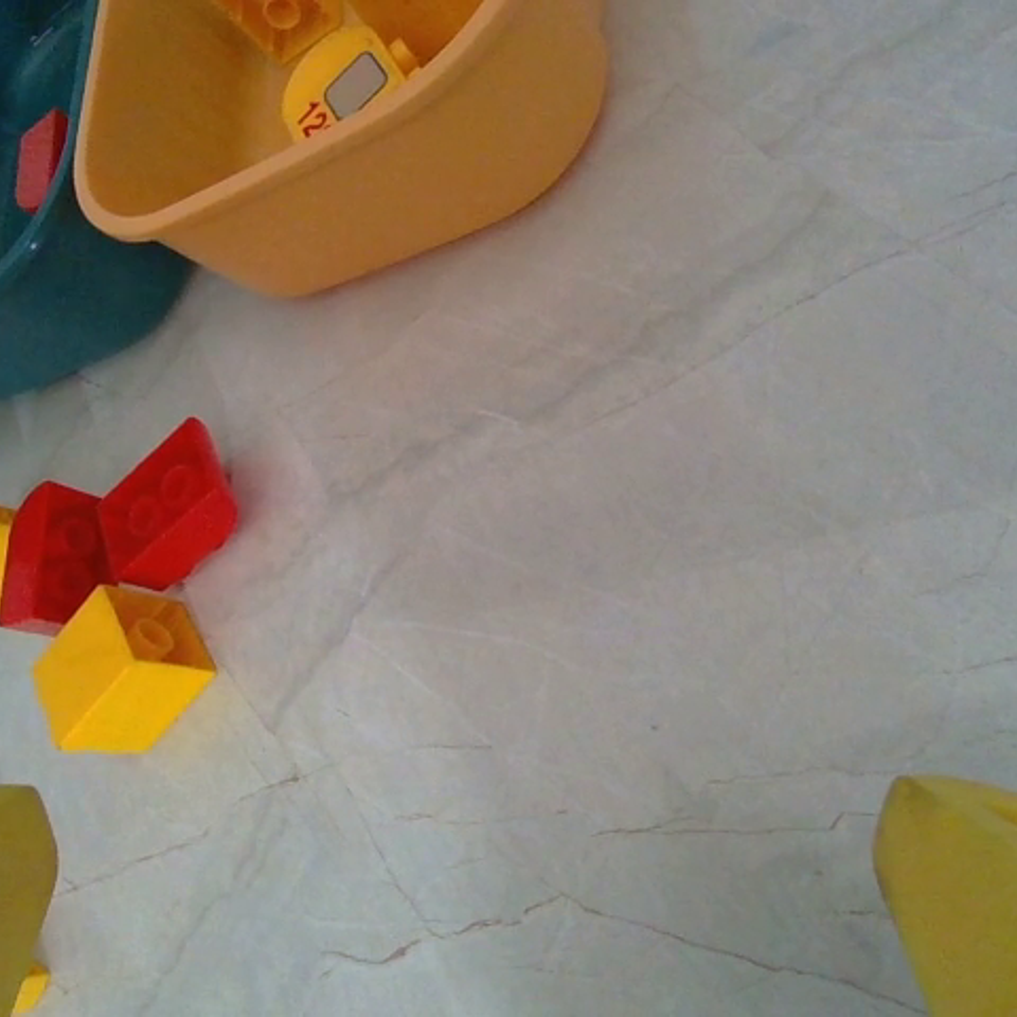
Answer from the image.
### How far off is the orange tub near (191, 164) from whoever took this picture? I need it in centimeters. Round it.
29 centimeters from the camera.

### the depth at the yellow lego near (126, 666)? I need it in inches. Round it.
9 inches.

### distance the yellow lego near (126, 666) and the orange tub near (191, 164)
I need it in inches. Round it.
About 7 inches, straight-line.

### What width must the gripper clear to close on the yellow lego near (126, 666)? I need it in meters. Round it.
I'd put it at 0.05 meters.

